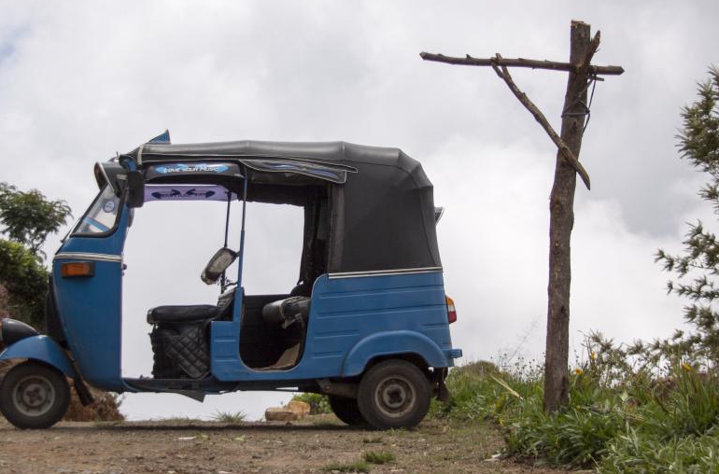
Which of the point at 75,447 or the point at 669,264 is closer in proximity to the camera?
the point at 75,447

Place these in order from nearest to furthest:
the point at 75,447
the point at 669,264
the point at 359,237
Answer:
the point at 75,447 < the point at 359,237 < the point at 669,264

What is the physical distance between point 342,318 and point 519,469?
2.80 m

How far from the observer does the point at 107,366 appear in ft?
31.4

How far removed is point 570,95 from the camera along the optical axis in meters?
8.90

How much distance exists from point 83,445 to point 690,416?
4.74 meters

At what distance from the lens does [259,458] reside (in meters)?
7.93

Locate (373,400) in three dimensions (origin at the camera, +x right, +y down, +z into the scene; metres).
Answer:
(0.13, 1.54, 9.84)

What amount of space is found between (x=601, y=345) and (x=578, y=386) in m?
2.04

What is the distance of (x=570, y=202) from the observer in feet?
28.7

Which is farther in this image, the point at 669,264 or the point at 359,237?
the point at 669,264

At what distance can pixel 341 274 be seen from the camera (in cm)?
970

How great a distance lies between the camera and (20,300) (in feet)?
50.2

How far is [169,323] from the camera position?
9.90 meters

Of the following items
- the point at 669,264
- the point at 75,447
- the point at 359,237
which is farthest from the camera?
the point at 669,264

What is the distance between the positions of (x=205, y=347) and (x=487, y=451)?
2933 millimetres

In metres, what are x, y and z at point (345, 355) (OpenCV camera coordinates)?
(-0.13, 1.09, 9.73)

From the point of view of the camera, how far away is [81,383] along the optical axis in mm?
9692

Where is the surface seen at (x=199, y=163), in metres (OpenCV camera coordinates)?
(-1.47, -0.67, 9.70)

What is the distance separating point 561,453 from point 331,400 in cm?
424

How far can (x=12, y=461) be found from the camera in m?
7.47

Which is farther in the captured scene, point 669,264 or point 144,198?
point 669,264

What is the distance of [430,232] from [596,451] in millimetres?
3552
